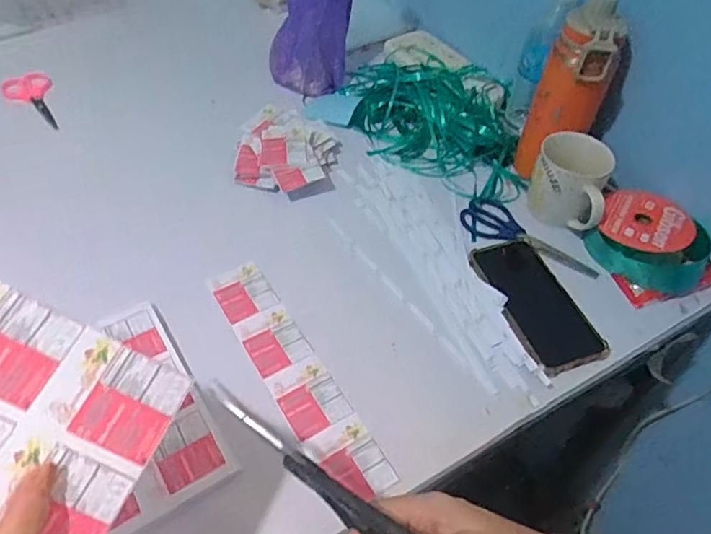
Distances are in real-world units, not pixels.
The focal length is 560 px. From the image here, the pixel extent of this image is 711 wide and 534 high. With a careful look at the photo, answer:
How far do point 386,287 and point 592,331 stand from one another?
0.22 meters

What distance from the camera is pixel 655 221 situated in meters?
0.65

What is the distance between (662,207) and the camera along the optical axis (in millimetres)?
666

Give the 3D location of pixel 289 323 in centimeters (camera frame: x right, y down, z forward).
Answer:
(-6.9, 6.0, 59.1)

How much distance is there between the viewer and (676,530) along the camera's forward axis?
860 millimetres

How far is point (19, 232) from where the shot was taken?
2.129ft

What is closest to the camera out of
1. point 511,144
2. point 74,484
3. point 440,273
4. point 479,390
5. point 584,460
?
point 74,484

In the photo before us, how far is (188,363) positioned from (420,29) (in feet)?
2.32

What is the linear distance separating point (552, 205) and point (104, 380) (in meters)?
0.54

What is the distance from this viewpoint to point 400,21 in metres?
1.04

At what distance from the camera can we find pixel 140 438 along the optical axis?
33.9cm

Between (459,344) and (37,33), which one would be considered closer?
(459,344)

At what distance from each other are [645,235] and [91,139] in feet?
2.38

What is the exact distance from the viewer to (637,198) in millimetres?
662

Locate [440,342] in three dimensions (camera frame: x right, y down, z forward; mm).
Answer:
(89, 78, 583)

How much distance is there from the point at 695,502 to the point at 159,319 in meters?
0.80

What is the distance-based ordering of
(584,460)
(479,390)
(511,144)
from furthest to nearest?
(584,460), (511,144), (479,390)

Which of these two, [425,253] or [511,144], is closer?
[425,253]

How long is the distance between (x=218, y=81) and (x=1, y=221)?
0.39 m

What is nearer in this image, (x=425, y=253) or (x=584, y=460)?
(x=425, y=253)

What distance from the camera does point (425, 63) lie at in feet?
2.92

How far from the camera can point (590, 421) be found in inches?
34.84

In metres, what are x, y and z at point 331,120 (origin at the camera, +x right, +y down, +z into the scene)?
(-0.036, -0.217, 0.825)
